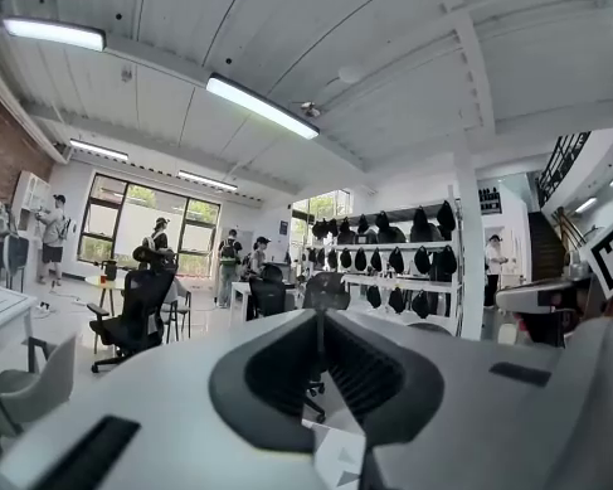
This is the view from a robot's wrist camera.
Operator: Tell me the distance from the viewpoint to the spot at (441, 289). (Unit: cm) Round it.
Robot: 151 cm
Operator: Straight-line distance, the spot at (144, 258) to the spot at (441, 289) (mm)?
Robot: 2472 mm
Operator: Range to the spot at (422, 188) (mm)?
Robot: 5698 mm
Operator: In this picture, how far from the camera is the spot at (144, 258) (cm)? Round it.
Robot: 121 cm
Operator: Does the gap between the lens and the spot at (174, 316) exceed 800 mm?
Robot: yes
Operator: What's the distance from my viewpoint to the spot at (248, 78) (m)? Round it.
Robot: 1.40 m
